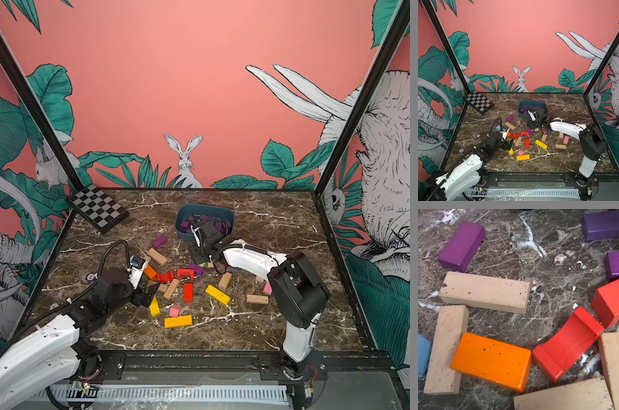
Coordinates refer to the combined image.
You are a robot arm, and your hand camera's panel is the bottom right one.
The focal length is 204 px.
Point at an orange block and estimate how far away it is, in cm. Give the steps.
Pixel: (492, 360)
Endpoints: (457, 348), (529, 372)
Size in the image = √((529 - 457)² + (372 - 348)²) = 76 px
Real size ≈ 6.1 cm
Depth = focal length × real size / size in the image = 204 × 6.1 / 76 = 16.4 cm
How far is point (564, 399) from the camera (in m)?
0.160
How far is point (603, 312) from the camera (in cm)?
18.9
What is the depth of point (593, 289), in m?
0.220
